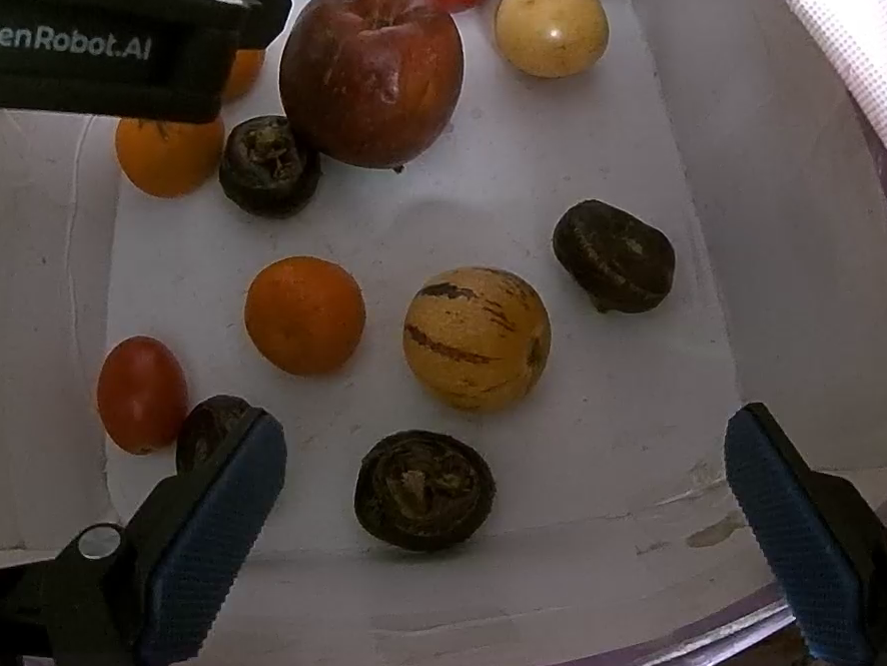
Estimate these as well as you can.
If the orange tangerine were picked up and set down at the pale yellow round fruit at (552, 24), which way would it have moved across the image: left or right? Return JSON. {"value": "right"}
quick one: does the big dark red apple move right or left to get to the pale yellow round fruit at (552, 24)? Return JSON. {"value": "right"}
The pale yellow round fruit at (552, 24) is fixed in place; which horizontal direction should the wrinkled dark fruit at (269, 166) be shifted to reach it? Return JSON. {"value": "right"}
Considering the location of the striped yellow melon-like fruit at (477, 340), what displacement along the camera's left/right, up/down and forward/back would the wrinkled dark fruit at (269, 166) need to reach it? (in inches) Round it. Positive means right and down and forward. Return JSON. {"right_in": 3, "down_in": 2, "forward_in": -1}
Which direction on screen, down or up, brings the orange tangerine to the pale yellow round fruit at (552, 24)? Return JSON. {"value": "up"}
